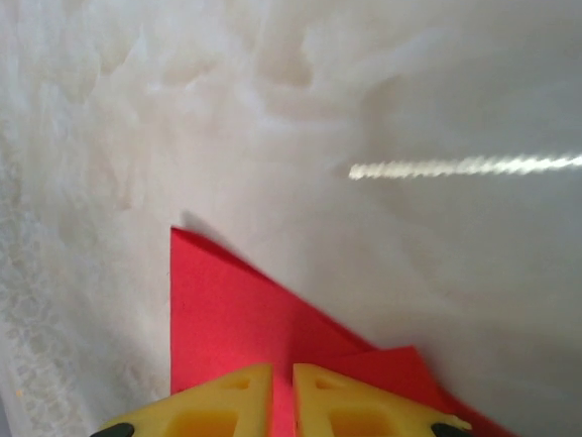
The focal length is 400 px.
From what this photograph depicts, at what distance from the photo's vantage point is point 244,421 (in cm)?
6.3

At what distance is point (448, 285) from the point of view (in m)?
0.065

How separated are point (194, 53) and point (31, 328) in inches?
10.83

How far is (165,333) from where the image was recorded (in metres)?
0.135

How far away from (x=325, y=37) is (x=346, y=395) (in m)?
0.065

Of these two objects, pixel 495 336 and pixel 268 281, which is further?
pixel 268 281

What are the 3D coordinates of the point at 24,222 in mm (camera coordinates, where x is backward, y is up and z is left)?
(-231, -2, 158)

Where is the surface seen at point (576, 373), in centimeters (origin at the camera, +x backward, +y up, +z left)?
(-5.5, -2.2, -4.0)

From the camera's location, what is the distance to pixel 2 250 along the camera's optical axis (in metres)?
0.292

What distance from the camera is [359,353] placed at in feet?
0.256

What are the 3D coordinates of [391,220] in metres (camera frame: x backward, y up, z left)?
(-0.069, 0.000, -0.018)

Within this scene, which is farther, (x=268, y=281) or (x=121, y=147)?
(x=121, y=147)

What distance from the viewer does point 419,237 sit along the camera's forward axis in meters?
0.067

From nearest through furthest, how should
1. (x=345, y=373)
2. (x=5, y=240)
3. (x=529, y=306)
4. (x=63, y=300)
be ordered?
(x=529, y=306), (x=345, y=373), (x=63, y=300), (x=5, y=240)

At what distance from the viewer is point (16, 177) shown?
22.1cm

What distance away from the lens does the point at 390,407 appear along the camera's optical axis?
0.223 ft

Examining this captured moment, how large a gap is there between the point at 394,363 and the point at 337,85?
52mm

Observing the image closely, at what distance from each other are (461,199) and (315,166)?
0.093 ft

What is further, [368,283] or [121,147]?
[121,147]

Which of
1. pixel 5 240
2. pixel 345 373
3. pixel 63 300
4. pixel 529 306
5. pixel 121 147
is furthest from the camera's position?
pixel 5 240

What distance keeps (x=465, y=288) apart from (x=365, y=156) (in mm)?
27

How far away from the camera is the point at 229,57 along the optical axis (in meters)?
0.088

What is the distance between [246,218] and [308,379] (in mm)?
39
